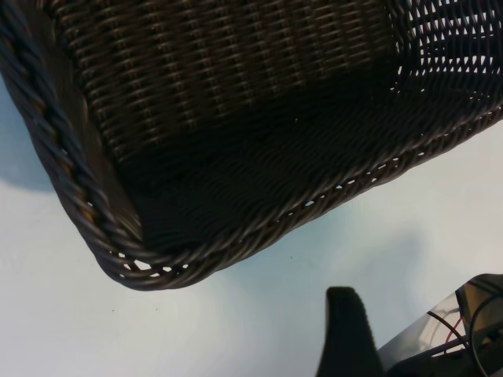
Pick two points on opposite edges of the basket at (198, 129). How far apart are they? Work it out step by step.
Physical span ≈ 18.0 cm
Edges: (34, 145), (457, 145)
Span in the image = 457 - 34 = 423 px
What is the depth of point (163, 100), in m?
0.198
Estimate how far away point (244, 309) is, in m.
0.246
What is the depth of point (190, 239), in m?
0.154
